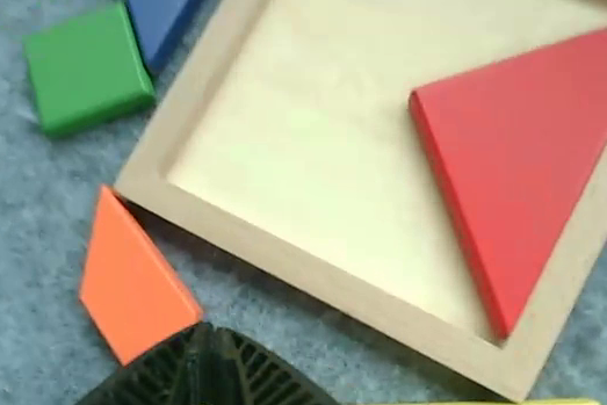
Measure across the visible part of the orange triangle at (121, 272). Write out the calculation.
True size ≈ 2.6 cm
Opposite edges: (80, 299), (158, 248)
Size in the image = √((158 - 80)² + (299 - 248)²) = 93 px
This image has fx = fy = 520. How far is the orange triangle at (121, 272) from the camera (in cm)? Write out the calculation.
Depth = focal length × true size / size in the image = 520 × 2.6 / 93 = 14.5 cm
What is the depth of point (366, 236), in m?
0.14
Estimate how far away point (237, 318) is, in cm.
14.6
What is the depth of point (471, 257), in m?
0.13
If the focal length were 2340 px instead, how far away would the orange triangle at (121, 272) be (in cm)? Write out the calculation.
Depth = focal length × true size / size in the image = 2340 × 2.6 / 93 = 65.4 cm
